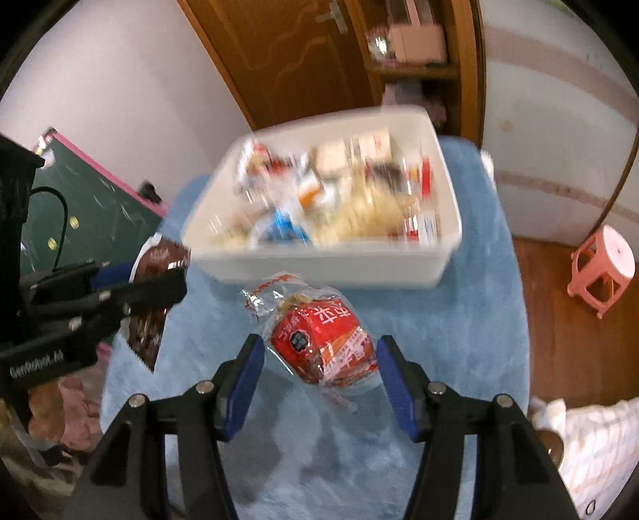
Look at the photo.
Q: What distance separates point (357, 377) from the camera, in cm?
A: 11.8 centimetres
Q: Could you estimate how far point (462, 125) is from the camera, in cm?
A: 53.6 centimetres
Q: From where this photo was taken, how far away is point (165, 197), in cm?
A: 94.4 centimetres
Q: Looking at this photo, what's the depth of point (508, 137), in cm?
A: 50.5 centimetres
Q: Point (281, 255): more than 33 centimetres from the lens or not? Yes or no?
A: no
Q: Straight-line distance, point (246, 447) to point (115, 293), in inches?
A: 8.4 inches
